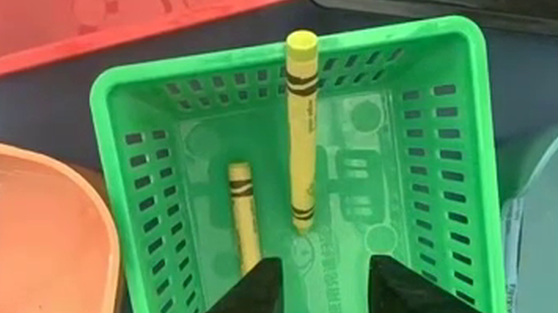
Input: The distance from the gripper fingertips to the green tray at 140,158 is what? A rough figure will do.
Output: I'd put it at 3 in.
